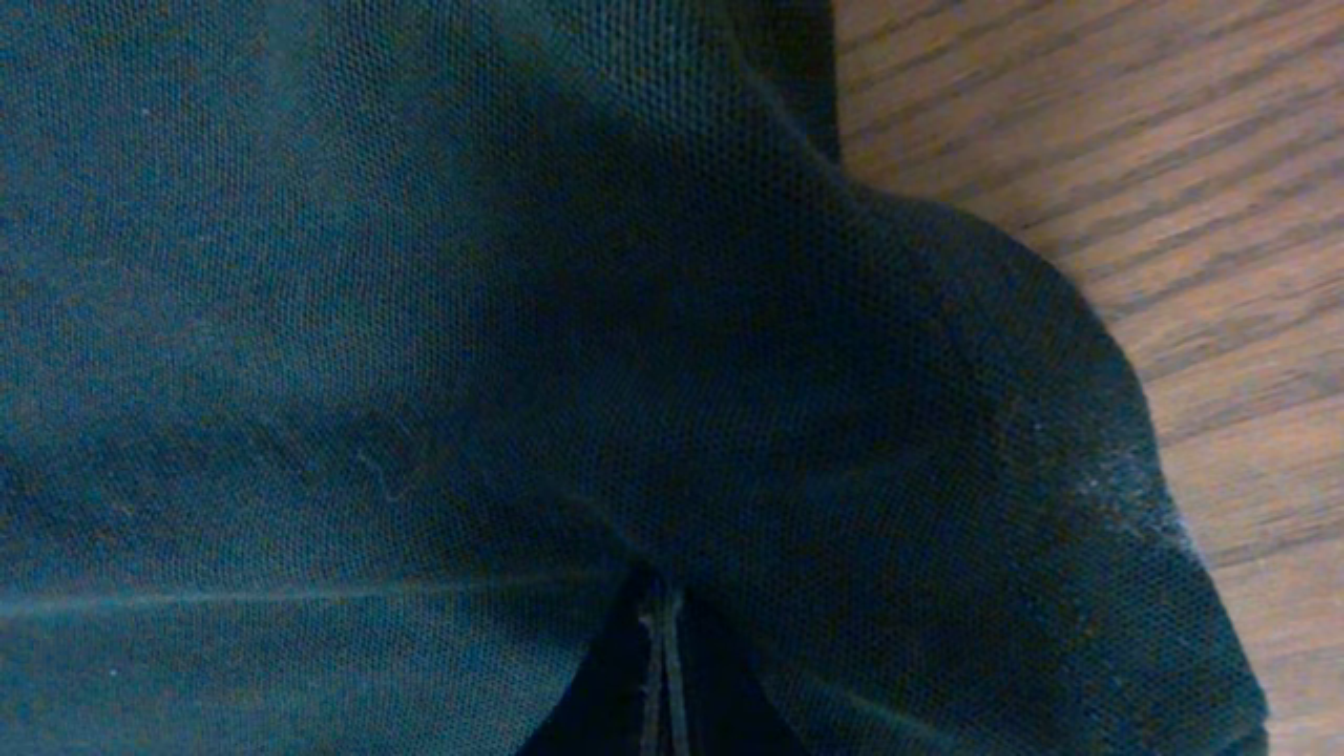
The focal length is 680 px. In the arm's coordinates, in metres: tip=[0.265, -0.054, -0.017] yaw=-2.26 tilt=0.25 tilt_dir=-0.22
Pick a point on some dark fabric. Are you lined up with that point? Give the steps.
Dark fabric: at (484, 332)
Going straight down, the gripper lands at: (664, 625)
Error right in the image ≈ -0.024 m
Error up in the image ≈ 0.041 m
Image right, in the arm's axes = (cos(yaw), sin(yaw)) = (cos(-2.26), sin(-2.26)) = (-0.636, -0.772)
Image up, in the arm's axes = (-sin(yaw), cos(yaw)) = (0.772, -0.636)
Move = error right × image right + error up × image up = -0.024 × (-0.636, -0.772) + 0.041 × (0.772, -0.636) = (0.047, -0.008) m
Target = tip + move = (0.265, -0.054) + (0.047, -0.008) = (0.312, -0.062) m
Length of the move = √(0.047² + (-0.008)²) = 0.048 m
Lined up (within 0.02 m)? 0.048 ≥ 0.02, so no
